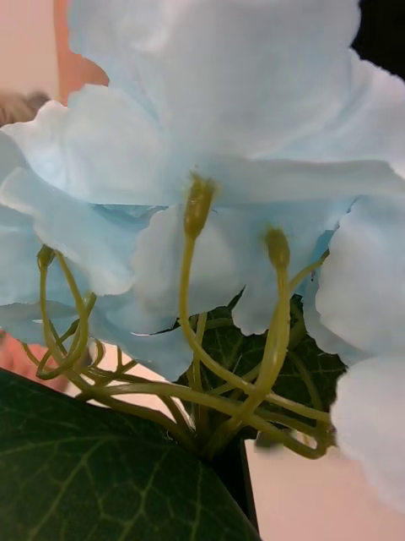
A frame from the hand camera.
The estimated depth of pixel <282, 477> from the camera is 30.4 cm.
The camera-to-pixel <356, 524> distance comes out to 26.1 cm.
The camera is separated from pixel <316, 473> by 29.4 cm.
